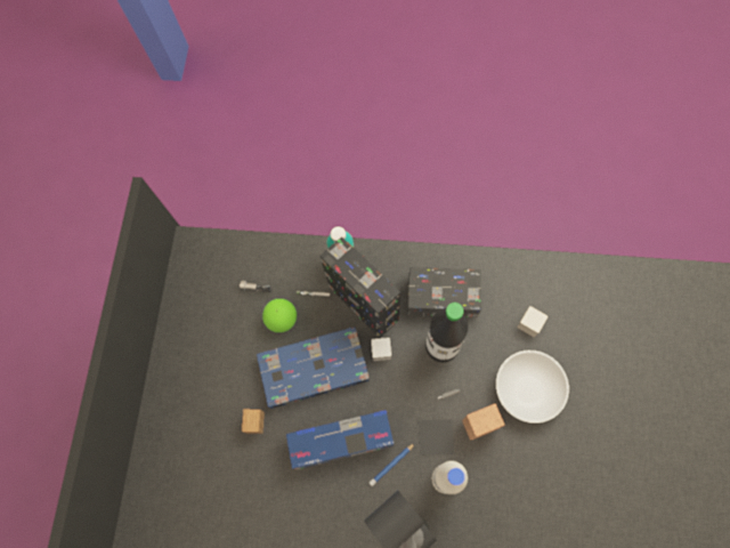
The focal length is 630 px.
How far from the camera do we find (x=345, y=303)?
147.6 cm

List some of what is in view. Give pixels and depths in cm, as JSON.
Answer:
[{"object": "block", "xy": [253, 421], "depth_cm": 135.3}, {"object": "box", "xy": [313, 368], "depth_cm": 139.8}]

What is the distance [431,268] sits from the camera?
143.2 cm

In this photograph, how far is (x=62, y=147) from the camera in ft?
8.312

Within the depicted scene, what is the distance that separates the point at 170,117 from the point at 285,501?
69.41 inches

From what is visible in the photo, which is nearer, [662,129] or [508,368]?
[508,368]

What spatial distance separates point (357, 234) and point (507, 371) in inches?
42.80

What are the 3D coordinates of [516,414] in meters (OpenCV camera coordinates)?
(0.325, 0.303, 1.352)

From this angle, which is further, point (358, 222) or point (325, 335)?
point (358, 222)

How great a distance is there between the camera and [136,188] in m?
1.338

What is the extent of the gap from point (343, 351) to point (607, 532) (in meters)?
0.667

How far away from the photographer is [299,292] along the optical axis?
4.880 feet

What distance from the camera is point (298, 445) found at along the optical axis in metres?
1.312

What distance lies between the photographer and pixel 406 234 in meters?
2.355

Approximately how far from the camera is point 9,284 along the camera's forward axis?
2351 mm

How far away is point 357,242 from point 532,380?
1.697ft

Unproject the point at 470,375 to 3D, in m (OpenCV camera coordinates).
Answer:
(0.237, 0.227, 1.415)

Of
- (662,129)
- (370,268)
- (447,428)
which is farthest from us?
(662,129)
